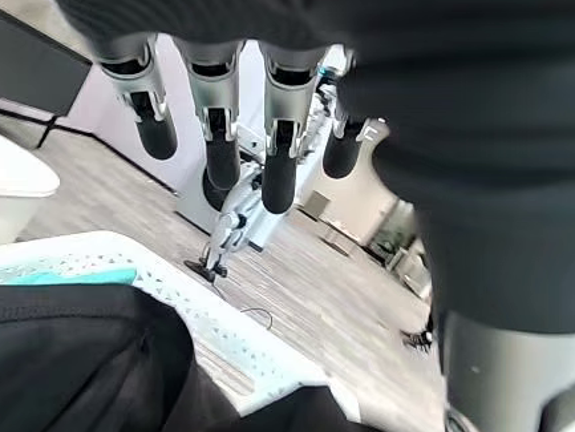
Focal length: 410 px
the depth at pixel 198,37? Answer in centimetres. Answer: Its depth is about 8.7 centimetres.
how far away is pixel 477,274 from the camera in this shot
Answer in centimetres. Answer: Around 7.2 centimetres.
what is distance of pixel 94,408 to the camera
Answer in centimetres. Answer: 18.2 centimetres or so.
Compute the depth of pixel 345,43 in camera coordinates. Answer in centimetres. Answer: It's 6.5 centimetres away.
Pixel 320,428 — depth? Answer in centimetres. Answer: About 16.0 centimetres from the camera.
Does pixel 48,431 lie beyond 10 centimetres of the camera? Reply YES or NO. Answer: YES
